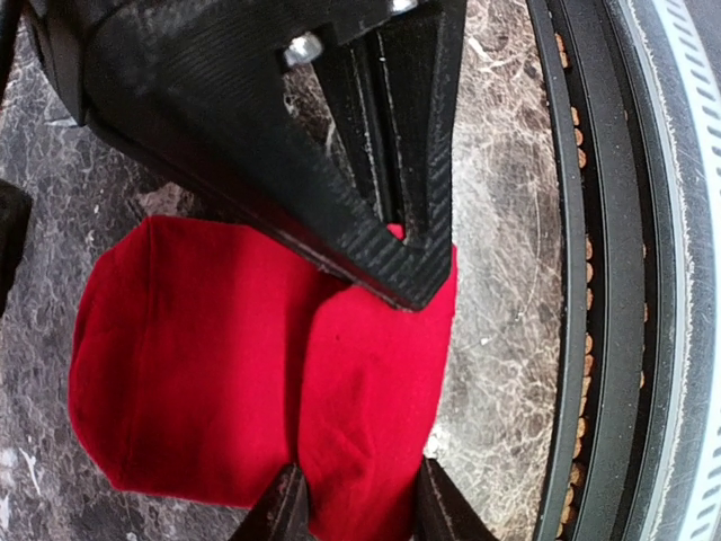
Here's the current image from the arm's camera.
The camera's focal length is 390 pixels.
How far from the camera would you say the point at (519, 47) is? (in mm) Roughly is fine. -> That's 119 millimeters.
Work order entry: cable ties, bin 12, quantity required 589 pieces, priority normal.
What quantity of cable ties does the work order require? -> 589 pieces
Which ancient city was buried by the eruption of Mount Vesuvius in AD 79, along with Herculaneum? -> Pompeii was buried by that eruption.
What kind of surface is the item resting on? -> It rests on a grey and brown surface with a marble-like pattern.
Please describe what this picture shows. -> Black gripper parts are positioned around a piece of bright red fabric lying on a grey, marble-patterned surface.
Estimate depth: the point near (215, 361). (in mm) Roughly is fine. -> Roughly 98 millimeters from the viewpoint.
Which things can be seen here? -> Red fabric, black gripper parts, a marble-patterned surface, and curved black and pale strips on the right.
